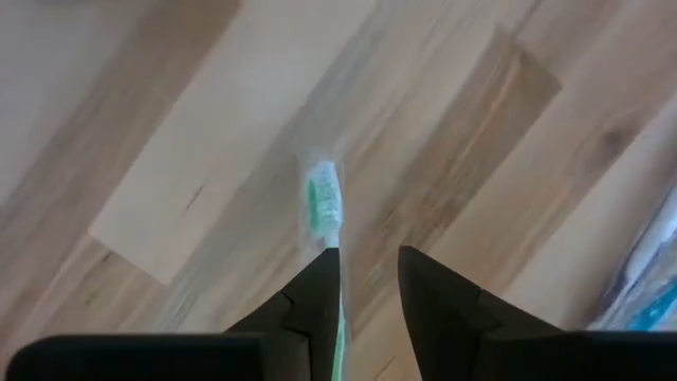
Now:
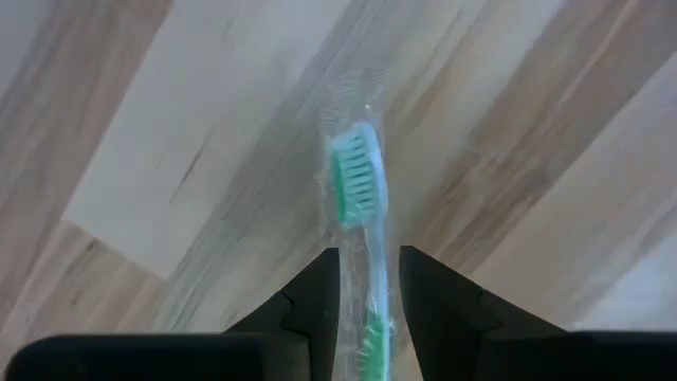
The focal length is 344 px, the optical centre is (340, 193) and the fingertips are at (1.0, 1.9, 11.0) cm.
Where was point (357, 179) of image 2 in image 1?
[326, 201]
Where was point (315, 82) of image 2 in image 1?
[295, 132]
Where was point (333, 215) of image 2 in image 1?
[307, 229]
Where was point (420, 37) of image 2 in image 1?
[371, 103]
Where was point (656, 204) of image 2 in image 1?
[532, 225]
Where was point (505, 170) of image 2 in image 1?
[425, 204]
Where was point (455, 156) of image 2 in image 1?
[391, 192]
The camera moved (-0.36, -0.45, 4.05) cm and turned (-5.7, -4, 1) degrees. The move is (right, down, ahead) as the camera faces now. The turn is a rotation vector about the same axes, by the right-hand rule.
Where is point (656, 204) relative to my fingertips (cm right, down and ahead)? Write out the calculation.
Same point in image 1: (532, 225)
Lens distortion: small
Corrected for the turn = (532, 225) rotated by (5.7, 4, -1) degrees = (564, 188)
Shift in x = 564 - 656 = -92 px
Pixels from centre = 564 - 340 = 224 px
Depth = (focal length × move right - pixels from centre × move ahead) / shift = (344 × (-0.36) - 224 × 4.05) / (-92) = (-123.84 - 907.2) / (-92) = -1031.04 / (-92) = 11.2 cm
Right of the camera = (x - centre x) × depth / focal length = (656 - 340) × 11.2 / 344 = 10.3 cm
Down from the camera = (y - centre y) × depth / focal length = (204 - 193) × 11.2 / 344 = 0.4 cm
From the fingertips = (right, down, depth) - fingertips = (10.3, 0.4, 11.2) - (1.0, 1.9, 11.0) = (9.3, -1.5, 0.2) cm
Between the fingers? no
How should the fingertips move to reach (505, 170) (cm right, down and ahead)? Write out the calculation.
Same point in image 1: (425, 204)
Lens distortion: small
Corrected for the turn = (425, 204) rotated by (5.7, 4, -1) degrees = (451, 168)
Shift in x = 451 - 505 = -54 px
Pixels from centre = 451 - 340 = 111 px
Depth = (focal length × move right - pixels from centre × move ahead) / shift = (344 × (-0.36) - 111 × 4.05) / (-54) = (-123.84 - 449.55) / (-54) = -573.39 / (-54) = 10.6 cm
Right of the camera = (x - centre x) × depth / focal length = (505 - 340) × 10.6 / 344 = 5.1 cm
Down from the camera = (y - centre y) × depth / focal length = (170 - 193) × 10.6 / 344 = -0.7 cm
From the fingertips = (right, down, depth) - fingertips = (5.1, -0.7, 10.6) - (1.0, 1.9, 11.0) = (4.1, -2.6, -0.4) cm
Between the fingers? no
